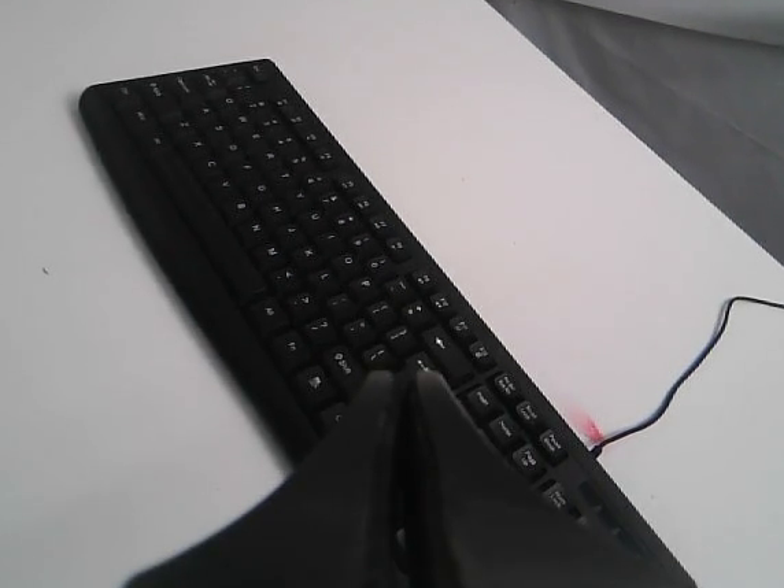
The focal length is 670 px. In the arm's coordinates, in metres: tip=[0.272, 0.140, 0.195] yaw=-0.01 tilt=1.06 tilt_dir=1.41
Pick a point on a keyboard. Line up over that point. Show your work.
Keyboard: at (302, 274)
Where the gripper would land: below the picture
Error right in the picture ≈ 0.003 m
Error up in the picture ≈ 0.192 m
Picture right, in the arm's axes = (cos(yaw), sin(yaw)) = (cos(-0.01), sin(-0.01)) = (1.000, -0.010)
Picture up, in the arm's axes = (-sin(yaw), cos(yaw)) = (0.010, 1.000)
Move = error right · picture right + error up · picture up = 0.003 · (1.000, -0.010) + 0.192 · (0.010, 1.000) = (0.005, 0.192) m
New position = tip + move = (0.272, 0.140) + (0.005, 0.192) = (0.277, 0.332) m
Length of the move = √(0.005² + 0.192²) = 0.192 m
Lined up before the move (within 0.02 m)? 0.192 ≥ 0.02, so no
